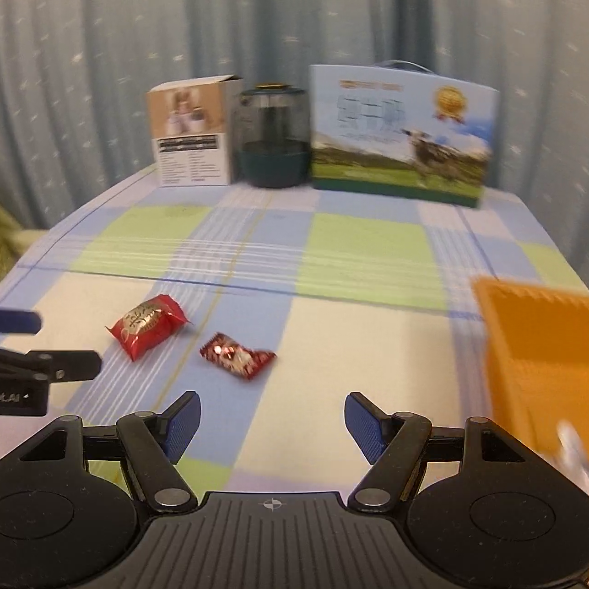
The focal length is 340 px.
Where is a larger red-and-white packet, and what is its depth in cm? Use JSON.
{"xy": [147, 324], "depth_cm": 26.2}
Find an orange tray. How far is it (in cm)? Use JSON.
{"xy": [557, 362], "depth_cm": 22.3}
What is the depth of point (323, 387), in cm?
24.0
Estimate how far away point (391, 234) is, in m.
0.392
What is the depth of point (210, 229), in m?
0.424
